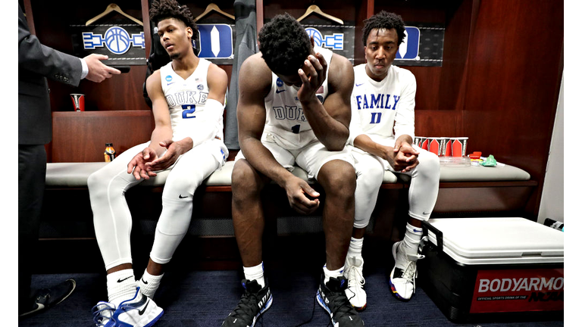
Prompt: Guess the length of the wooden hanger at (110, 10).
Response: 0.38 m.

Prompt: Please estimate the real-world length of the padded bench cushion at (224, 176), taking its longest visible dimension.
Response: 2.52 m.

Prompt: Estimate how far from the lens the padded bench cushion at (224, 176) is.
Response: 1.57 m.

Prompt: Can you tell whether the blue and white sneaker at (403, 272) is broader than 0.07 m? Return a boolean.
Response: True

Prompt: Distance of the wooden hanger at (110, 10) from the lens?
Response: 2.20 m.

